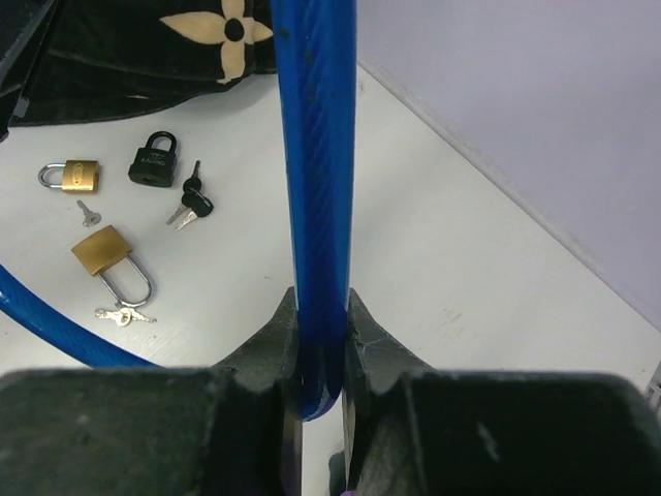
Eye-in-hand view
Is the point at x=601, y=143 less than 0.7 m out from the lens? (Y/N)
Y.
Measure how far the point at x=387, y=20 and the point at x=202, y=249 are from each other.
Roughly 458 mm.
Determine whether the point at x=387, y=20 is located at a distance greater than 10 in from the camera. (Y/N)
Y.
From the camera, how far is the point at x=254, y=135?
Roughly 634 mm.
